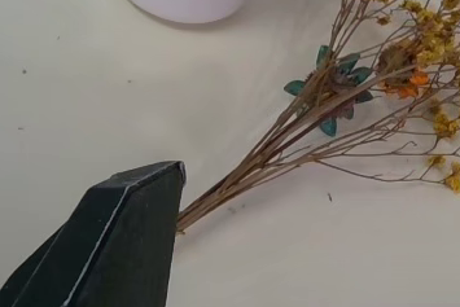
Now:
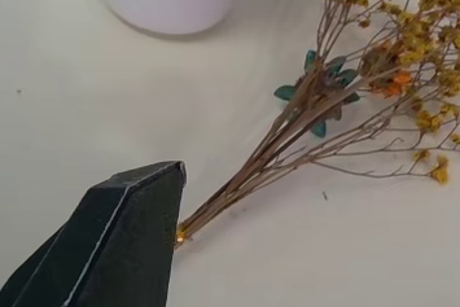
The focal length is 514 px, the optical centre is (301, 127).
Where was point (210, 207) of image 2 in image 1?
[206, 201]
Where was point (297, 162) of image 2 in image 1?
[300, 160]
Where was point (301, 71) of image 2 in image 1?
[312, 67]
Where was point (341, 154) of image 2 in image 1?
[349, 155]
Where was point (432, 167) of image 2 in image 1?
[445, 174]
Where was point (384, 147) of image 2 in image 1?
[395, 149]
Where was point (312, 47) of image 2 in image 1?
[326, 42]
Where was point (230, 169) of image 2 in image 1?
[233, 163]
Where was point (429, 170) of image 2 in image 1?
[443, 177]
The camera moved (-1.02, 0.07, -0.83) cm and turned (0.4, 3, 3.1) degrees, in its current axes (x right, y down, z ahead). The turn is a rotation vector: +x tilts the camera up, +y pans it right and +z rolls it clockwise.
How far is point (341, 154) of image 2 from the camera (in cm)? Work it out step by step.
Same point in image 1: (349, 155)
Lens distortion: small
Without the rotation = (349, 155) rotated by (-0.4, -3, -3.1) degrees = (324, 157)
Parallax in x = 324 − 341 = -17 px
Pixels from centre = 324 − 301 = 23 px
Depth = (focal length × move right − pixels from centre × move ahead) / parallax = (514 × (-1.02) − 23 × (-0.83)) / (-17) = (-524.28 − (-19.09)) / (-17) = -505.19 / (-17) = 29.7 cm
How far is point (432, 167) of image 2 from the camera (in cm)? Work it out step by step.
Same point in image 1: (445, 174)
Lens distortion: small
Without the rotation = (445, 174) rotated by (-0.4, -3, -3.1) degrees = (419, 170)
Parallax in x = 419 − 432 = -13 px
Pixels from centre = 419 − 301 = 118 px
Depth = (focal length × move right − pixels from centre × move ahead) / parallax = (514 × (-1.02) − 118 × (-0.83)) / (-13) = (-524.28 − (-97.94)) / (-13) = -426.34 / (-13) = 32.8 cm
